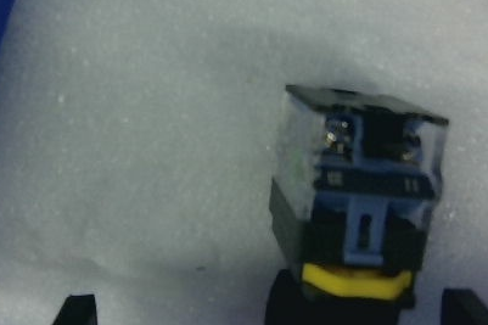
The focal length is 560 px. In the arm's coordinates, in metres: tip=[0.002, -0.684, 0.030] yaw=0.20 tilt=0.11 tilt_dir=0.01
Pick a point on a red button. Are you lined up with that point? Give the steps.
Red button: at (358, 177)
Going straight down, the gripper lands at: (264, 306)
Error right in the picture ≈ 0.014 m
Error up in the picture ≈ 0.047 m
Picture right, in the arm's axes = (cos(yaw), sin(yaw)) = (cos(0.20), sin(0.20)) = (0.980, 0.199)
Picture up, in the arm's axes = (-sin(yaw), cos(yaw)) = (-0.199, 0.980)
Move = error right × picture right + error up × picture up = 0.014 × (0.980, 0.199) + 0.047 × (-0.199, 0.980) = (0.004, 0.049) m
Target = tip + move = (0.002, -0.684) + (0.004, 0.049) = (0.006, -0.635) m
Length of the move = √(0.004² + 0.049²) = 0.049 m
Lined up (within 0.02 m)? 0.049 ≥ 0.02, so no
